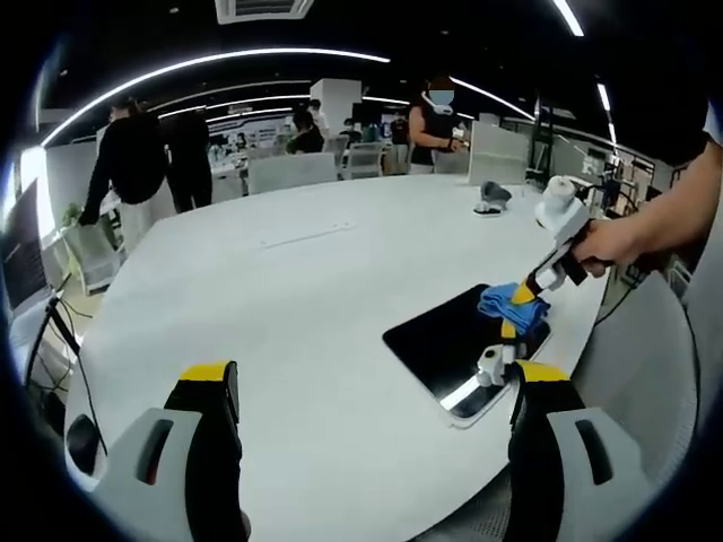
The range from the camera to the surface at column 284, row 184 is 118.4 centimeters.
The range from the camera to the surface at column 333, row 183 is 124.8 centimeters.
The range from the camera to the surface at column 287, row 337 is 31.5 centimeters.
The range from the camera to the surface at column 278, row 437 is 18.8 centimeters.
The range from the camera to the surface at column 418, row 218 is 73.3 centimeters.
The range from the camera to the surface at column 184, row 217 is 93.7 centimeters.
